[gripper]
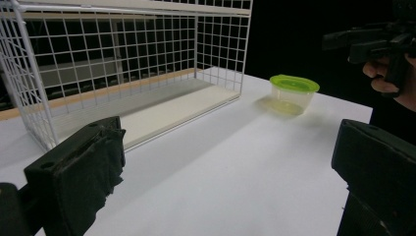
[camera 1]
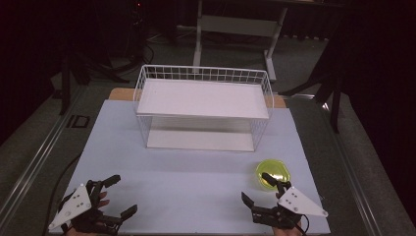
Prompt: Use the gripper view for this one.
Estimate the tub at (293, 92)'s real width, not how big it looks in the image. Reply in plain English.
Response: I'd say 0.079 metres.

